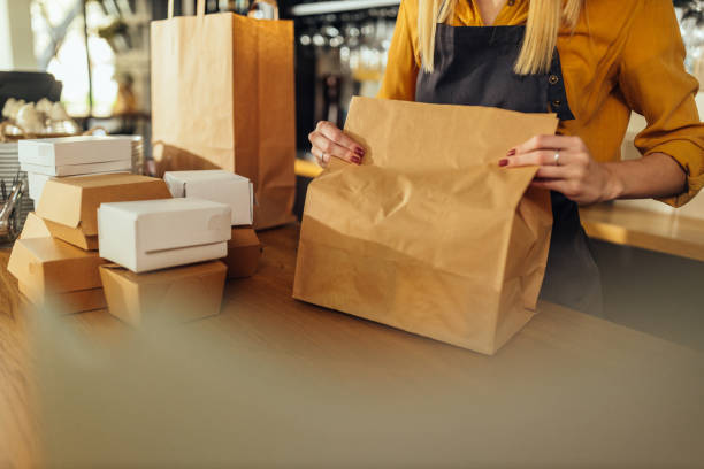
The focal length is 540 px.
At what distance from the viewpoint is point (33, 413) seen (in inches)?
19.8

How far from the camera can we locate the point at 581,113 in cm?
93

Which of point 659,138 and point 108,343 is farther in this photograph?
point 659,138

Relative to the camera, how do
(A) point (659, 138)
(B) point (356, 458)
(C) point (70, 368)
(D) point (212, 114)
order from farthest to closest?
(D) point (212, 114)
(A) point (659, 138)
(C) point (70, 368)
(B) point (356, 458)

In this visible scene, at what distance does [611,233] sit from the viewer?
1.77 m

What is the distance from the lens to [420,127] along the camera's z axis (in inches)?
27.8

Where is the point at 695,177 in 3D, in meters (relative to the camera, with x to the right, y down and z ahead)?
(0.53, -0.09, 0.84)

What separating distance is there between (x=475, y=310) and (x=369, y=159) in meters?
0.25

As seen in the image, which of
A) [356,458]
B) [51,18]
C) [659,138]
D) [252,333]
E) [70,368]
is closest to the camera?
[356,458]

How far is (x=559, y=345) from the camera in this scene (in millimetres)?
678

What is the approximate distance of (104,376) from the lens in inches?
22.7

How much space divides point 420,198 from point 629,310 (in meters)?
1.39

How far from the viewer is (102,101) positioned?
4.70 meters

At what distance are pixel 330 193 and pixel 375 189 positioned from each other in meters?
0.06

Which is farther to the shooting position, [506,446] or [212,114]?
[212,114]

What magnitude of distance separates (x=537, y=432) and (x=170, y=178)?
655 mm

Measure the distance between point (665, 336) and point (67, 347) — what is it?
163 cm

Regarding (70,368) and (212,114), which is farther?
(212,114)

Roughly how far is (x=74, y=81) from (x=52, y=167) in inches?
166

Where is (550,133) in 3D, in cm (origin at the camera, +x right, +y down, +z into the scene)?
(23, -12, 64)

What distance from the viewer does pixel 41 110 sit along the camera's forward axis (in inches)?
50.7

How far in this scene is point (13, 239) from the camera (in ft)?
3.42

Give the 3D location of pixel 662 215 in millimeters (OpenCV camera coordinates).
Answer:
(1091, -67, 1912)
